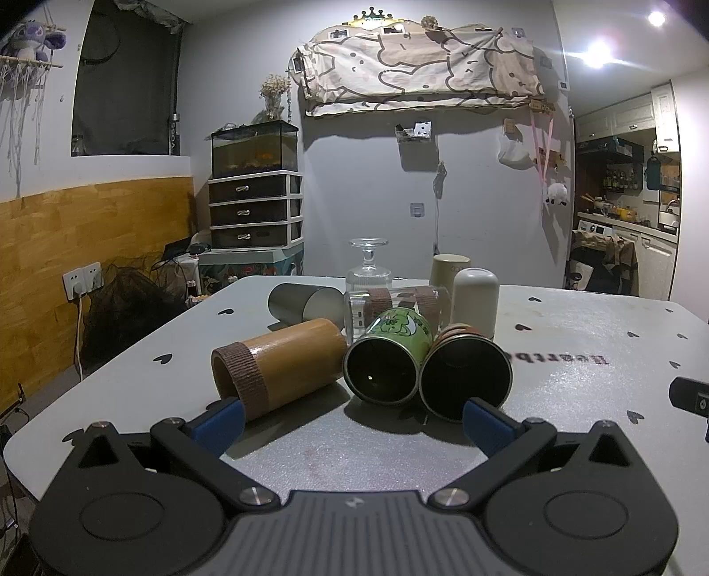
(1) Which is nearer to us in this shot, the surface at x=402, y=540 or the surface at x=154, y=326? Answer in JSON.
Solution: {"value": "surface at x=402, y=540"}
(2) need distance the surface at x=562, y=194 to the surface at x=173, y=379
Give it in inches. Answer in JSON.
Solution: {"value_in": 54.1}
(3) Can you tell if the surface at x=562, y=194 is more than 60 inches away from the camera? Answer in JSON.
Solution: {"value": false}
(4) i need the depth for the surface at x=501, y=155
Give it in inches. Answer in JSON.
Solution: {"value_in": 42.5}
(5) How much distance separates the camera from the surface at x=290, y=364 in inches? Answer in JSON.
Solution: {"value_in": 11.3}
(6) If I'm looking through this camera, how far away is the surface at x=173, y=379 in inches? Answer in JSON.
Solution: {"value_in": 14.0}
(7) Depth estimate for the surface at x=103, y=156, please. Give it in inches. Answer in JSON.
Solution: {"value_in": 31.9}
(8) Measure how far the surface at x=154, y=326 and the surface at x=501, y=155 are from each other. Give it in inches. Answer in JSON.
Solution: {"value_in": 54.1}
